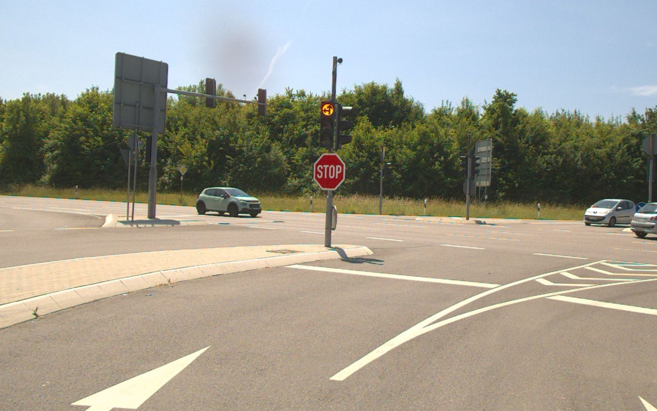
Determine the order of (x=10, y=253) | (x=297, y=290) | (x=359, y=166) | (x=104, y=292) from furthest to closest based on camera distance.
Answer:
(x=359, y=166) > (x=10, y=253) > (x=297, y=290) > (x=104, y=292)

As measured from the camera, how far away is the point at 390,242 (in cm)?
2093

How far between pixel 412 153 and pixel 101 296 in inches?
1999

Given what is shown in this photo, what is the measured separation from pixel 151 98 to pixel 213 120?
37.0 m

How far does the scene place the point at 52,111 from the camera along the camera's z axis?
7605 centimetres

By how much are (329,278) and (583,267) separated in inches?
273

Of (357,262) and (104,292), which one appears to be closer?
(104,292)

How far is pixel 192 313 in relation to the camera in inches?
324

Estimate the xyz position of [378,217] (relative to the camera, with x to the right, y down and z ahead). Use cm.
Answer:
(282, 67, 3621)

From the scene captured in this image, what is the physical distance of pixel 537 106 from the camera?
67.5 m

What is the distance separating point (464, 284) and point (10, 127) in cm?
6839

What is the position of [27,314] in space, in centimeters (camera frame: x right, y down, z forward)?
(-339, 117, 749)

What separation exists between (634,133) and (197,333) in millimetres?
63628

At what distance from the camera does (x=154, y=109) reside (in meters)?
28.5

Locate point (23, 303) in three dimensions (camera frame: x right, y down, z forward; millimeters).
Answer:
(-3526, 1083, 7686)

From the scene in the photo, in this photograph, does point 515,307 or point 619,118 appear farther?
point 619,118

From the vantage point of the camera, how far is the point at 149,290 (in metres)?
9.84

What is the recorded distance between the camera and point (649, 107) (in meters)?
61.3

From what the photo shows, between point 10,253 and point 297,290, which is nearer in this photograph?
point 297,290

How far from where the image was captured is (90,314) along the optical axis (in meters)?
8.01

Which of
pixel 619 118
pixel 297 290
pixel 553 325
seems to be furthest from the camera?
pixel 619 118

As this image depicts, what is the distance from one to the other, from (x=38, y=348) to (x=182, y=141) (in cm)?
5965

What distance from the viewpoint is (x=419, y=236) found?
2386 cm
